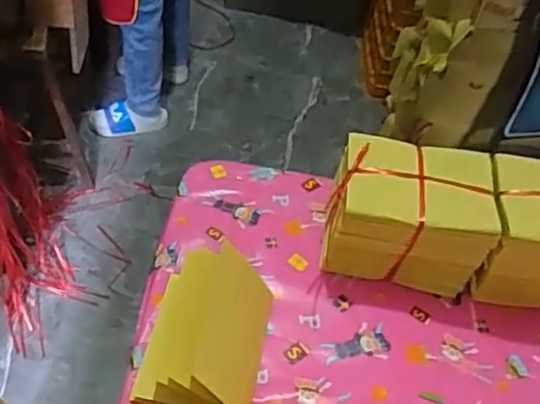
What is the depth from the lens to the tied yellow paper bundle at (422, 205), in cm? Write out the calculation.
Edges: (328, 204), (502, 230)
True span across the view ≈ 20.6 cm
Span in the image = √((502 - 328)² + (230 - 204)²) = 176 px
Focal length ≈ 640 px
Depth = focal length · true span / span in the image = 640 · 20.6 / 176 = 74.9 cm
